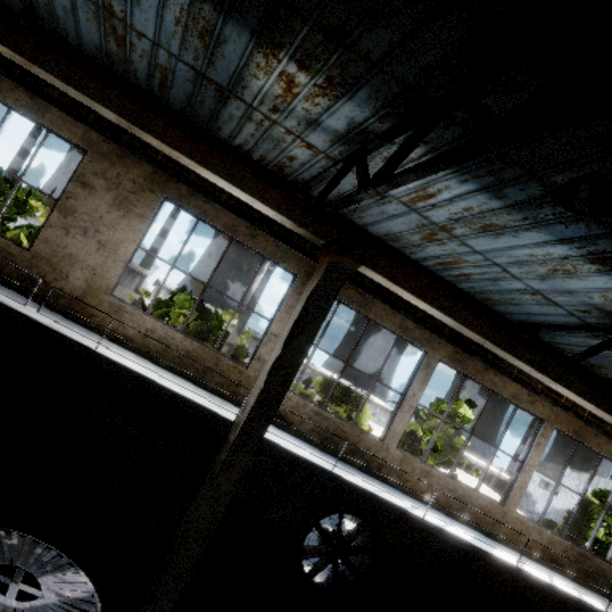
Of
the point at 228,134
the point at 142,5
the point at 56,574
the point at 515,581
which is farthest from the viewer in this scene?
the point at 515,581

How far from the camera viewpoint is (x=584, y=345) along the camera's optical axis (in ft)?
46.1

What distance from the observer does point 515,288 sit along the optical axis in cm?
1251

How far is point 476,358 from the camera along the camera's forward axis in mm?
14335

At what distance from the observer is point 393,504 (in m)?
10.9

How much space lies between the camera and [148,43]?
30.1ft

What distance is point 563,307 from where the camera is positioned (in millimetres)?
12324

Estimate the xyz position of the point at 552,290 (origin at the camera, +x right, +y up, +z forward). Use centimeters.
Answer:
(510, 38, 1170)

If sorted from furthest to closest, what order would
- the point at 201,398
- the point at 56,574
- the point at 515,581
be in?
the point at 515,581 → the point at 201,398 → the point at 56,574

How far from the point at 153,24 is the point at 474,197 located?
6.40m

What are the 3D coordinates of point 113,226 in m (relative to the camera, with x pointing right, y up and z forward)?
(-4.42, 1.85, 11.07)

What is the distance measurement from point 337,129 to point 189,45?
9.83 feet

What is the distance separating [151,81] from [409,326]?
339 inches

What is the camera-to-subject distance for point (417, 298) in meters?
10.2

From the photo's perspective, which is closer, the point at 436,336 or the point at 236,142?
the point at 236,142

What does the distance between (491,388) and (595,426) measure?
3440 millimetres

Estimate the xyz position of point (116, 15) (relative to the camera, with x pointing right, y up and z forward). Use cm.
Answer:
(-344, 530, 870)

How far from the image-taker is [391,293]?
13.4m

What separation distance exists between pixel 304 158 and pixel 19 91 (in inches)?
253

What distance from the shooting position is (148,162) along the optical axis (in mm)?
11212

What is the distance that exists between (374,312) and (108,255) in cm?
671

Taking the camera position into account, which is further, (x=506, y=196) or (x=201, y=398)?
(x=201, y=398)

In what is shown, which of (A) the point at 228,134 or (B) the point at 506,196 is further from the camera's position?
(A) the point at 228,134
